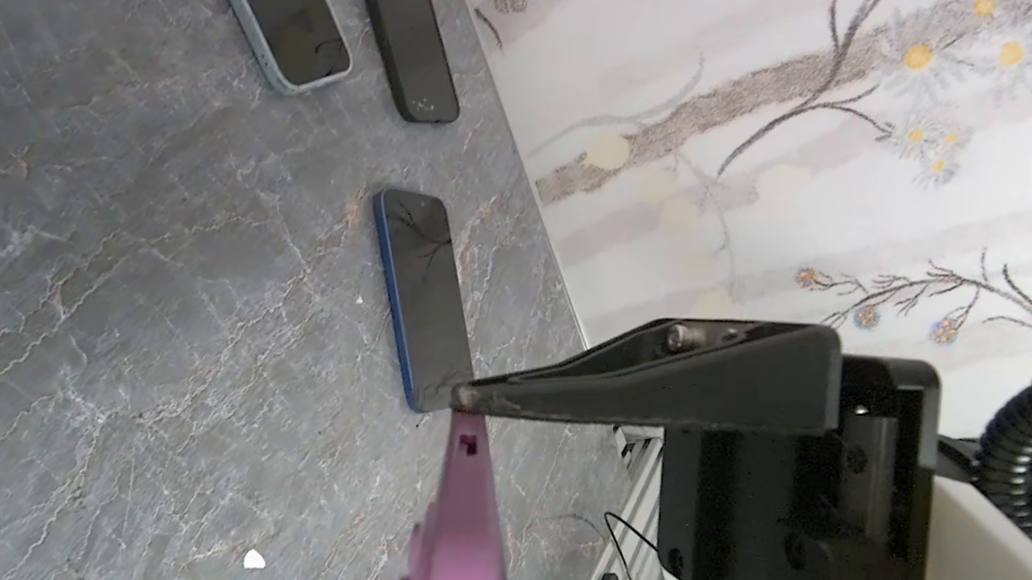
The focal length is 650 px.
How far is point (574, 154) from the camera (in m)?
0.698
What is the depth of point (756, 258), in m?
0.651
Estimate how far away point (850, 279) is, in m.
0.619
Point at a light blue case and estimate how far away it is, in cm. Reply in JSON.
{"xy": [244, 11], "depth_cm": 37.5}
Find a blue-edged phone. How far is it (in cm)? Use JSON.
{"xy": [413, 217], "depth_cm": 46.5}
